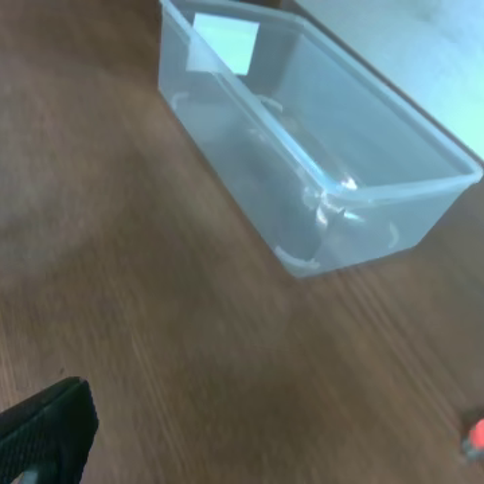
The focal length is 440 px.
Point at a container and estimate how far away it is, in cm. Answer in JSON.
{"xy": [308, 128], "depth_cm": 55.0}
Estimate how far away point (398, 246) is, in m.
0.412
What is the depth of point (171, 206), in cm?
36.0
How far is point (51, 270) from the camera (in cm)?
27.8
